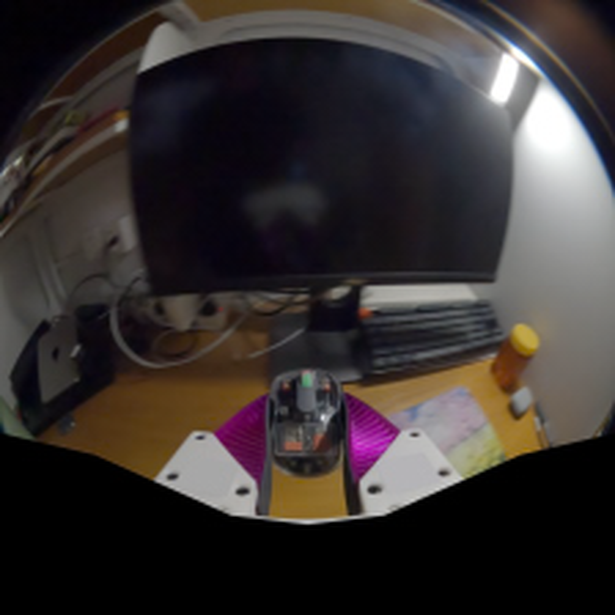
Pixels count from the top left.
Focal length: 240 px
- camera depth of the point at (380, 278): 0.304 m
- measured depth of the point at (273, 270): 0.283 m
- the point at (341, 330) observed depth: 0.478 m
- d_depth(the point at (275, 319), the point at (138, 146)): 0.338 m
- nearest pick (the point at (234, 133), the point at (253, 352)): The point at (234, 133)
